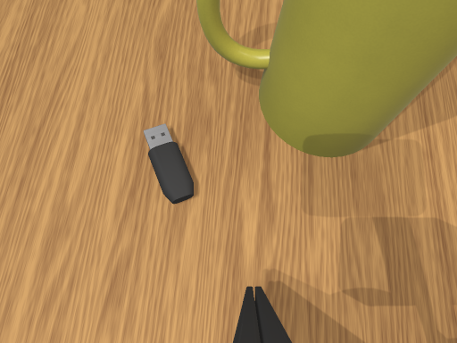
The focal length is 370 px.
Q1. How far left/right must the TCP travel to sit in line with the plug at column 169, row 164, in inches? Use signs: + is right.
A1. -1.5

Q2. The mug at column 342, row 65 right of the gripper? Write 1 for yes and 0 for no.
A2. 1

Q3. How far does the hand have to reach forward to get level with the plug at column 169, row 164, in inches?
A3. 1.8

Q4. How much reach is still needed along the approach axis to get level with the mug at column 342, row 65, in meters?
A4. 0.011

